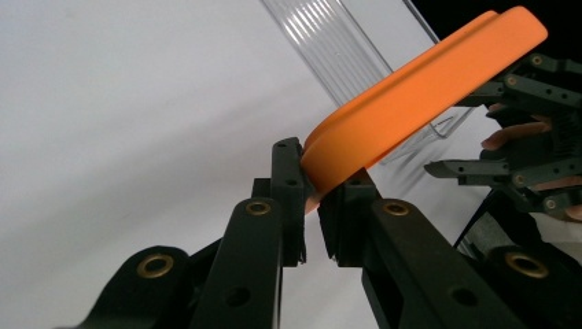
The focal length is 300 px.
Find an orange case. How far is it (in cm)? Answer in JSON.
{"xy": [372, 124], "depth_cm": 8.1}
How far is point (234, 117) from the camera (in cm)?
25.5
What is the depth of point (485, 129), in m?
0.42
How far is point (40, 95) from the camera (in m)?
0.20
